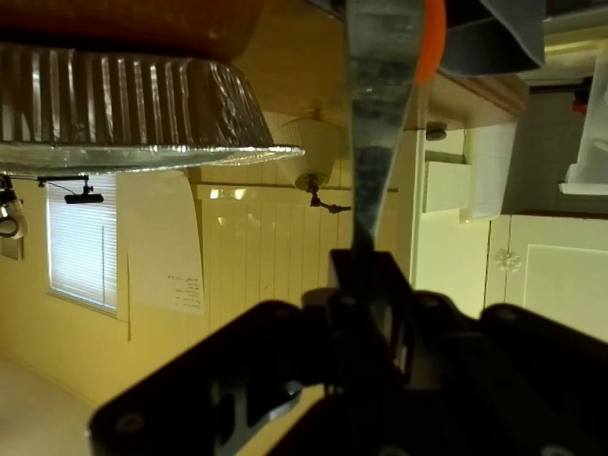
Query: depth of point 293,209
Roughly is fine.
Result: 207 centimetres.
Query: Checking: how far is point 33,138 from my camera right now? Roughly is fine.
Result: 24 centimetres.
Query: If you stretched a string from point 158,258 straight to point 473,343, how long would it be? Roughly is fine.
Result: 266 centimetres.
Query: point 475,70 further than 20 centimetres from cam
Yes or no?
Result: Yes.
